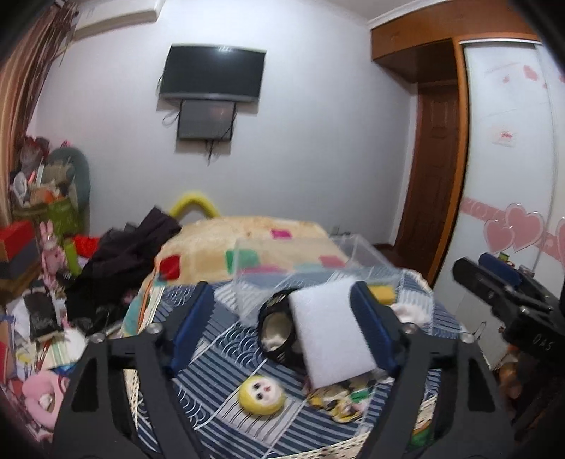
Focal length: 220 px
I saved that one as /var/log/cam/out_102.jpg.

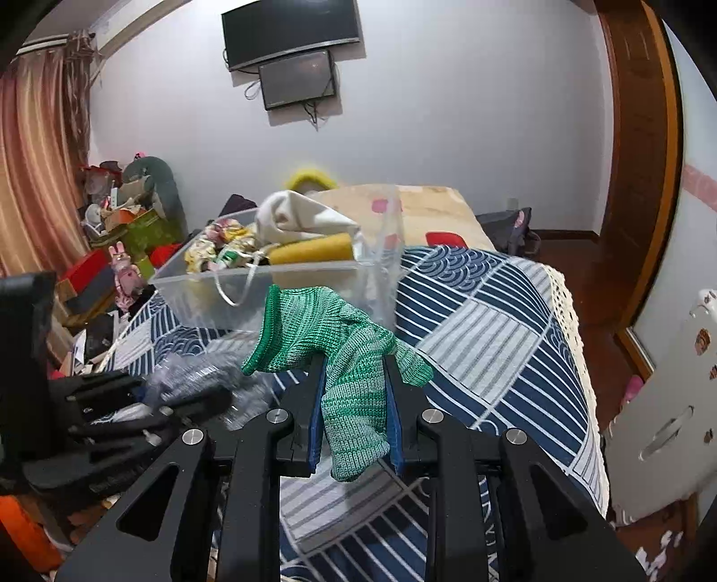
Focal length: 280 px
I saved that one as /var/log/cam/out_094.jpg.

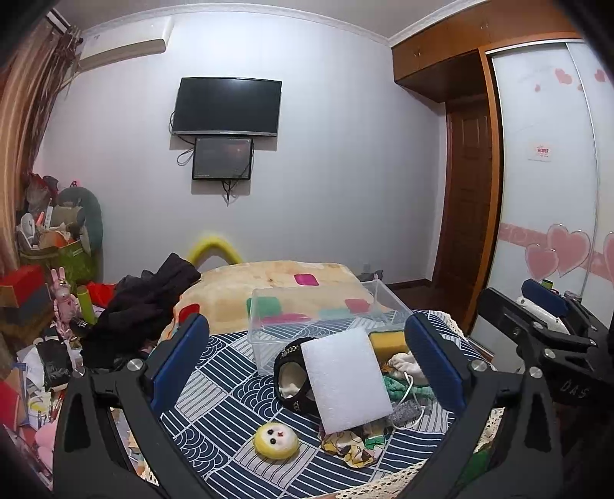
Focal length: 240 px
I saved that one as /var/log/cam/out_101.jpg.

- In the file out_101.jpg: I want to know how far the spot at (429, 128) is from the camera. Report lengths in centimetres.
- 194.6 centimetres
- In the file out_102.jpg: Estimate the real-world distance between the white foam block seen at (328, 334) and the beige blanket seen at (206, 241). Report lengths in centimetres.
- 55.9 centimetres
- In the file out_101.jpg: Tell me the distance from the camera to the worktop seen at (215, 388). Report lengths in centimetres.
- 27.7 centimetres
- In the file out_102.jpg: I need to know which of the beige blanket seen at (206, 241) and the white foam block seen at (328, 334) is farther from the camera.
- the beige blanket
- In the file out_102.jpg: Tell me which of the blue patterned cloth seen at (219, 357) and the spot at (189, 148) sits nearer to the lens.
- the blue patterned cloth seen at (219, 357)
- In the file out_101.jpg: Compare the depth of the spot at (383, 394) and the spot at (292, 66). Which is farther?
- the spot at (292, 66)
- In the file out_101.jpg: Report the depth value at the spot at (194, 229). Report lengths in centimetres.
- 150.2 centimetres
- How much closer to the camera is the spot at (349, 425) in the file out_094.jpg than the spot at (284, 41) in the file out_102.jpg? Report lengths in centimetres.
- 117.9 centimetres
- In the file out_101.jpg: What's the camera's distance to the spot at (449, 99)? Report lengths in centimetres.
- 173.9 centimetres
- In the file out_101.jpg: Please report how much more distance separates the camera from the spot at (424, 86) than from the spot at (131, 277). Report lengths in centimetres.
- 75.2 centimetres
